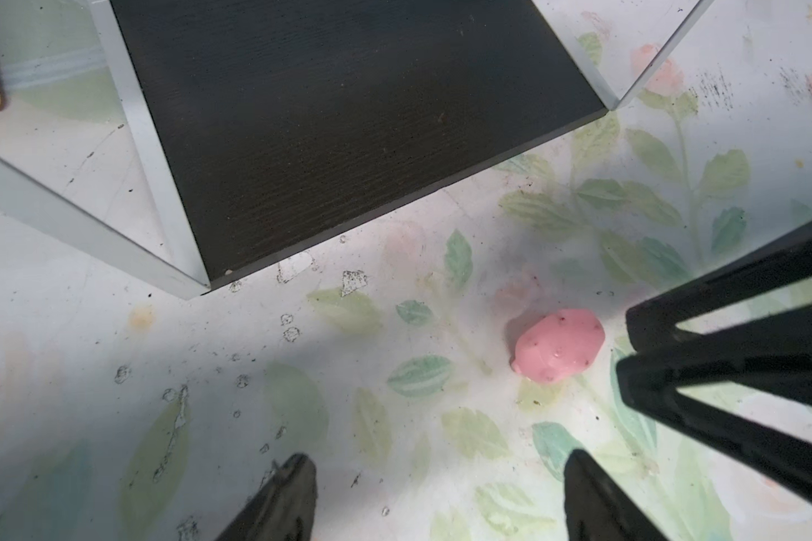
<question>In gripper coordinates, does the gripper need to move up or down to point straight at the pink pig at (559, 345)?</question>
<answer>down</answer>
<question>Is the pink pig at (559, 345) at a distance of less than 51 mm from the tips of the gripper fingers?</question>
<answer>nope</answer>
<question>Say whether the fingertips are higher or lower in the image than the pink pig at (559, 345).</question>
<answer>lower</answer>
